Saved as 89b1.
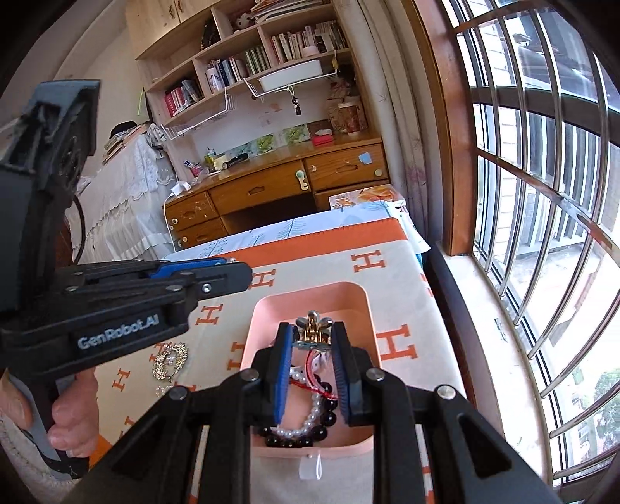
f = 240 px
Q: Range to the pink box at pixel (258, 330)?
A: Looks like 256 millimeters.
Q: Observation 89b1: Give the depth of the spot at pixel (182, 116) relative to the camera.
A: The spot at pixel (182, 116) sits about 1058 millimeters away.
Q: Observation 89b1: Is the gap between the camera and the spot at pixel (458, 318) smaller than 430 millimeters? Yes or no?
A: No
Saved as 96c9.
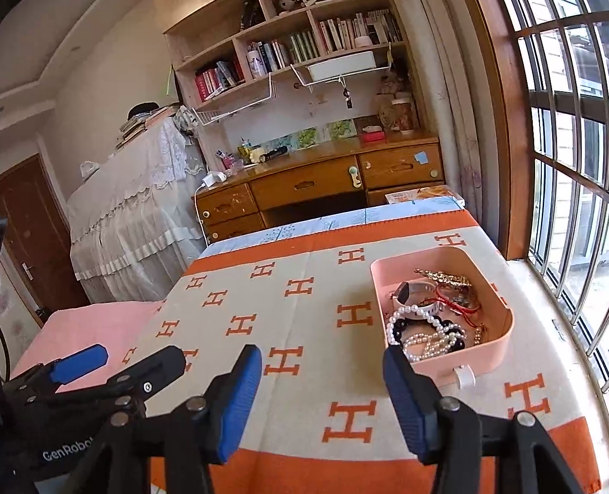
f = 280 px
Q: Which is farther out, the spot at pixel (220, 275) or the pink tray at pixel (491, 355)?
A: The farther one is the spot at pixel (220, 275).
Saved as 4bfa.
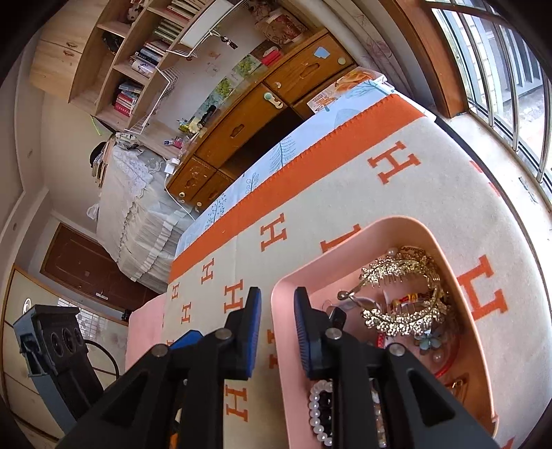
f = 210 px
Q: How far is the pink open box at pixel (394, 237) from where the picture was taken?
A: About 135 millimeters.
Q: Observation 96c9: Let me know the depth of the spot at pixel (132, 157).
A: Estimated at 1412 millimeters.
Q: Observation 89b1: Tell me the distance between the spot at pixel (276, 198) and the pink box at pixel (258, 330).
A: approx 881 millimeters
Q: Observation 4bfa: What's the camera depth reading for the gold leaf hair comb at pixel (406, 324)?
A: About 96 millimeters.
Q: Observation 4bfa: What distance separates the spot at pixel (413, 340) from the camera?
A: Depth: 109 millimeters.
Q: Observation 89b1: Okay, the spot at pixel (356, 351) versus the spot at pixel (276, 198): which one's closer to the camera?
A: The spot at pixel (356, 351) is closest.
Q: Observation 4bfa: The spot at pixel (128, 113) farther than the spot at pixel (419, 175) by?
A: The gap is 827 millimeters.
